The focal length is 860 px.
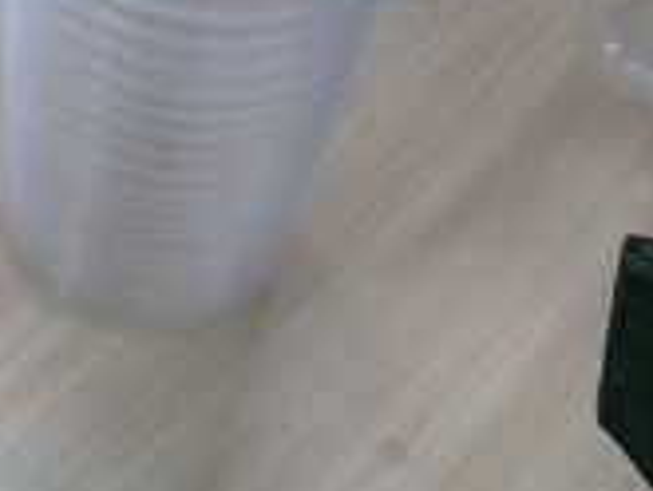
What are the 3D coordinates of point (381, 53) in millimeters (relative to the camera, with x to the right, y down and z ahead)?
(16, -61, 278)

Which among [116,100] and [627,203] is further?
[627,203]

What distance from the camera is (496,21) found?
0.997 feet

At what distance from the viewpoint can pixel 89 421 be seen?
0.18 m

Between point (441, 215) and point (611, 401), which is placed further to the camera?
point (441, 215)

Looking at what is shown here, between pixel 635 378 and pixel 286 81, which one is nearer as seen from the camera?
pixel 635 378

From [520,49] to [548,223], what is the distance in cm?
7.5

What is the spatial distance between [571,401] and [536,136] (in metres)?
0.09

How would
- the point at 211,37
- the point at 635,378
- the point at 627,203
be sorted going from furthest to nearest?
the point at 627,203
the point at 211,37
the point at 635,378

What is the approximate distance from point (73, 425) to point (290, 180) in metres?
0.07

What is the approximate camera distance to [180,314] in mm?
191

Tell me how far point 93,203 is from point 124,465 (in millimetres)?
55

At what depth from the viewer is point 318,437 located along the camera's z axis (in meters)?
0.19

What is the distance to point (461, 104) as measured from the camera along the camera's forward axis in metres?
0.27

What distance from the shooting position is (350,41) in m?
0.15

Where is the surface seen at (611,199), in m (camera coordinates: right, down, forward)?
(0.082, -0.013, 0.265)

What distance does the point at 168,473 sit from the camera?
0.18 m

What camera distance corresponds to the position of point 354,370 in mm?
205

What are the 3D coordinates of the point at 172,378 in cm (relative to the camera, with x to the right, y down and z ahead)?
(-3.5, 3.0, 19.0)

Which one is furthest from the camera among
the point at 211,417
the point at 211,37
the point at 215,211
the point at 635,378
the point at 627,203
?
the point at 627,203

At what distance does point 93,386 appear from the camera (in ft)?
0.60

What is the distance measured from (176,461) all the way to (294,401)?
1.22 inches

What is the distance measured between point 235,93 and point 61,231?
0.06 m
